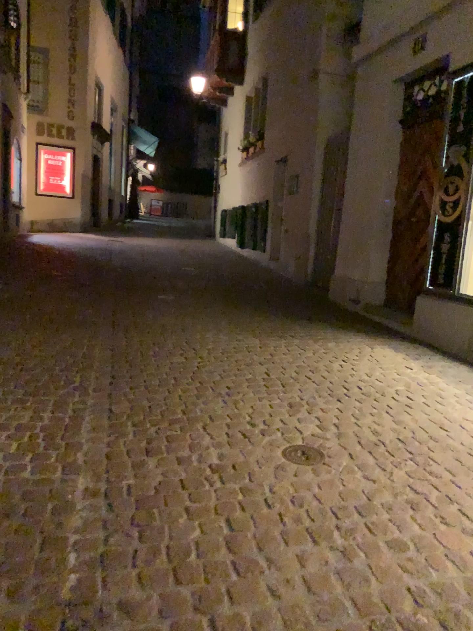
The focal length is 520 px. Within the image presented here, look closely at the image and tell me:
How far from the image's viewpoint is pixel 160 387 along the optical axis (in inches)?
127

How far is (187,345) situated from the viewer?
4.12 metres

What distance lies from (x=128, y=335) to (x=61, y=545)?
2635 millimetres

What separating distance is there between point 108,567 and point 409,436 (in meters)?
1.66

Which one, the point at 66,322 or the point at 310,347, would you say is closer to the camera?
the point at 310,347

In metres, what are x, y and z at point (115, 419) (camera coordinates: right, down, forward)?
(-0.63, 0.58, 2.75)

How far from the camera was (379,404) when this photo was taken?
3.10 m

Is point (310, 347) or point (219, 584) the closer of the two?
point (219, 584)

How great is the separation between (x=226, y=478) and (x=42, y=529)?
0.75 m

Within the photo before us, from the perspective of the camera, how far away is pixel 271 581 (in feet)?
5.34

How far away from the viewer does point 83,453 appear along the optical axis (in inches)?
93.0

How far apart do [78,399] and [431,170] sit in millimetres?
3574

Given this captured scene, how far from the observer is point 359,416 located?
2904mm

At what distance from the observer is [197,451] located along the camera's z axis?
244cm

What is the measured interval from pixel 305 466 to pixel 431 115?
12.0 ft

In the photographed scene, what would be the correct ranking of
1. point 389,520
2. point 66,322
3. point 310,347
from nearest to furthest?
point 389,520 → point 310,347 → point 66,322

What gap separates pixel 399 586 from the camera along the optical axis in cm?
162

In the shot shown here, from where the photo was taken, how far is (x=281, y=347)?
4160 millimetres

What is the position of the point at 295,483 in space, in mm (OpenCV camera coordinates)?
(252, 733, 2188)

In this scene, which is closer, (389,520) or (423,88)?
(389,520)

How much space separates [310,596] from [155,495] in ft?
2.44

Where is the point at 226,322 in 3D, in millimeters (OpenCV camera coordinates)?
(-83, 133, 4848)

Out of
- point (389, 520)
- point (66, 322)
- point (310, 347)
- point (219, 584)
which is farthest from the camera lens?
point (66, 322)
